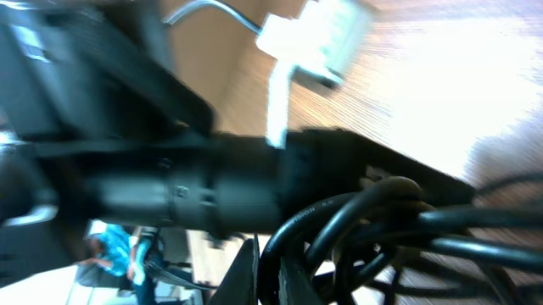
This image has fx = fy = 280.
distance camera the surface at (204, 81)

71.2cm

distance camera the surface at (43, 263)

13.2cm

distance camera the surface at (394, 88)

25.8cm

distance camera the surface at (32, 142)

12.2cm

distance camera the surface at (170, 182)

13.4cm

